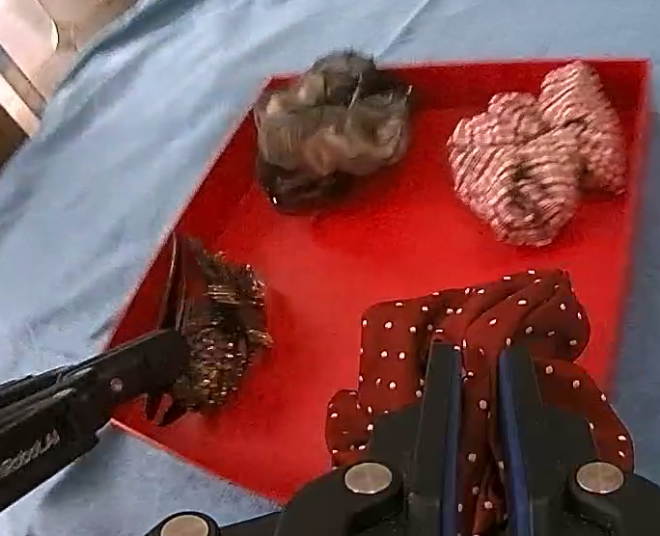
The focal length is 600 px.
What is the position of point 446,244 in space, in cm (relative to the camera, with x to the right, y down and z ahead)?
(5.5, -1.1, 27.8)

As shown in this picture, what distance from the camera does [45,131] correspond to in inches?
23.49

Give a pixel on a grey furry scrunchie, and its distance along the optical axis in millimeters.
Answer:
(332, 129), 292 millimeters

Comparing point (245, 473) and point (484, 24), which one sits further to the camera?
point (484, 24)

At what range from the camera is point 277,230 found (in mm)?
338

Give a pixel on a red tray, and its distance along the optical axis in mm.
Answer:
[375, 274], 289 mm

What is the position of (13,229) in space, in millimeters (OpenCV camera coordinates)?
(-310, -28, 515)

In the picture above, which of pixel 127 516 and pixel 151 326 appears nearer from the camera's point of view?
pixel 127 516

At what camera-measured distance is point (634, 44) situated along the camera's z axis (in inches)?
11.75

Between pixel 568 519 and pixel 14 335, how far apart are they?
1.440 ft

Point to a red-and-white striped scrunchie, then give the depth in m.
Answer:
[539, 163], 0.239 m

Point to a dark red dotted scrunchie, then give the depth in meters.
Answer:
(481, 332), 0.135 meters

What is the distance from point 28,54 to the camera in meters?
0.938

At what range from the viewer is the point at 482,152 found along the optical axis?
0.257 m

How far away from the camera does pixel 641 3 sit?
0.317 m

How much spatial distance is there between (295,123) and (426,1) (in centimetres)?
20.5

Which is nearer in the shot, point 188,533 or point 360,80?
point 188,533

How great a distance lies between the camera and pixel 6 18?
88.5 cm

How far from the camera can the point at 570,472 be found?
7.9 cm

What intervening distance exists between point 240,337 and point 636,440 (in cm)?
17.0

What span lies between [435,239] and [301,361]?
8.7 cm
